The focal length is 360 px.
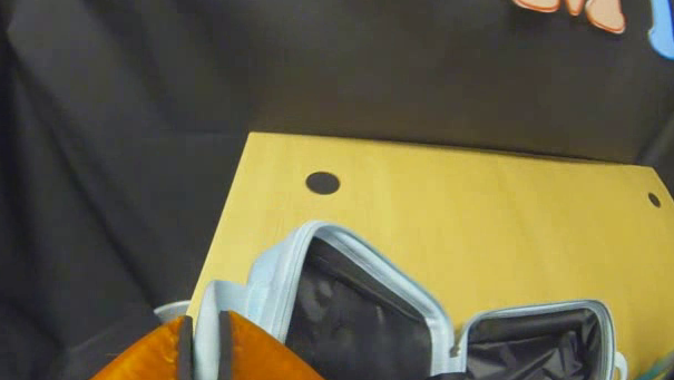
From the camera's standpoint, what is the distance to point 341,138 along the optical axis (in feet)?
2.18

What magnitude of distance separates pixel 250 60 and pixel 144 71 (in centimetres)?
19.4

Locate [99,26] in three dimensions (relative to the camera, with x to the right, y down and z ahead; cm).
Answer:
(-36.9, -31.6, 43.3)

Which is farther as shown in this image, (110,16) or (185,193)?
(185,193)

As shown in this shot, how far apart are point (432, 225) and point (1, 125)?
0.68 metres

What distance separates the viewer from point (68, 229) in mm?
530

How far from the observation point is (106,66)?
18.99 inches

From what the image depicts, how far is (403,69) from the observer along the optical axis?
22.39 inches

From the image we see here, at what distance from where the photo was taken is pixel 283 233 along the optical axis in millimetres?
468

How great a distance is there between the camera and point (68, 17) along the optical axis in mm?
391

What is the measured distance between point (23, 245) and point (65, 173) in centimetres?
17.7

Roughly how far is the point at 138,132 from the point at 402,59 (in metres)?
0.51

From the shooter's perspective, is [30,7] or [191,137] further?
[191,137]

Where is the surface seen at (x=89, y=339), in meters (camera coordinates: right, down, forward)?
(-0.547, 0.427, 0.629)

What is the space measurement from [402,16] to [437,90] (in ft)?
0.53

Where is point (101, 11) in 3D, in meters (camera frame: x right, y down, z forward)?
(-0.363, -0.345, 0.425)

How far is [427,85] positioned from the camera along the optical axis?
0.59 m

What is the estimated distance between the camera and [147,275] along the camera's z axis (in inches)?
32.58

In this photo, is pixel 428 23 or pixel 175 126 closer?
pixel 428 23

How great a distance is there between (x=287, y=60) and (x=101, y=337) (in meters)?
0.83

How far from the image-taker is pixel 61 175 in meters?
0.50
